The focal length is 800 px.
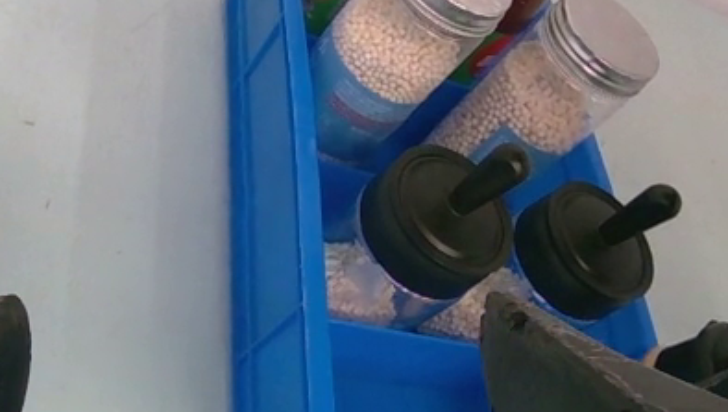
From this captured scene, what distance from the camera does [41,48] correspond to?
0.401 metres

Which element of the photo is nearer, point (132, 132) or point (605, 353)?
point (605, 353)

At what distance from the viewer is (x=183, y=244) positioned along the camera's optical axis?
15.34 inches

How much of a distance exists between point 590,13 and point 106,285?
0.262 meters

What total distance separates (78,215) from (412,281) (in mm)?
162

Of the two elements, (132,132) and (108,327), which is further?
(132,132)

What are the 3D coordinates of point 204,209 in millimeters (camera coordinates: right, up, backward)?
(-84, -2, -407)

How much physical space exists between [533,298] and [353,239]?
8.6cm

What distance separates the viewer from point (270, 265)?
0.355 metres

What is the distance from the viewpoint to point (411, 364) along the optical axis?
0.385 meters

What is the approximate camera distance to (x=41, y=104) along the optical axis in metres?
0.385

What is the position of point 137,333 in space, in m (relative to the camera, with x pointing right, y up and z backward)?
(-0.104, -0.058, -0.352)

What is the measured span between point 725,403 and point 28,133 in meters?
0.348

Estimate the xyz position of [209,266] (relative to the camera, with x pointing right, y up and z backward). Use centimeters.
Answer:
(-7.8, -3.1, -39.1)

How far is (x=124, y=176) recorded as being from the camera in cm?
39.0

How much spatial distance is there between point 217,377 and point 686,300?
1.234ft

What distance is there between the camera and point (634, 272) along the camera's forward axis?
1.230 feet

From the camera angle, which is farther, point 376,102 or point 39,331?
point 376,102

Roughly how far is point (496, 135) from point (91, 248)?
0.692 feet

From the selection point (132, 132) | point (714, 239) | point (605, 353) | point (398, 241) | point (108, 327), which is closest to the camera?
point (605, 353)

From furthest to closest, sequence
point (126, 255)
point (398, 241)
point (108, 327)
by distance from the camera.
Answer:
point (126, 255) > point (108, 327) > point (398, 241)

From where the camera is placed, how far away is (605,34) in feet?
1.282

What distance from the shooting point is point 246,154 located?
1.346ft
